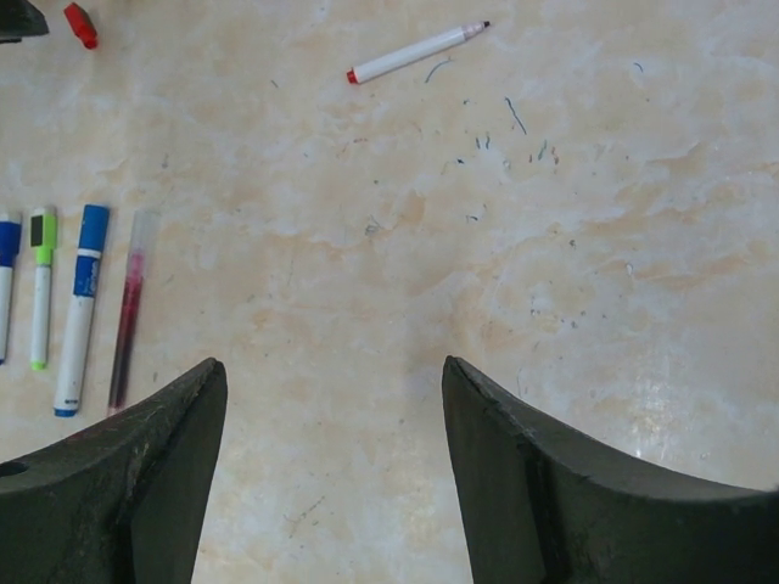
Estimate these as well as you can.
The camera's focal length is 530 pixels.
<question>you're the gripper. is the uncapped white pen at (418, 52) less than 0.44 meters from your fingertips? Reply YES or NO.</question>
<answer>YES</answer>
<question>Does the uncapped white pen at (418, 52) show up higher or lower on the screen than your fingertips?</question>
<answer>higher</answer>
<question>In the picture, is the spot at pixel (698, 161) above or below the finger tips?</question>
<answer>above</answer>
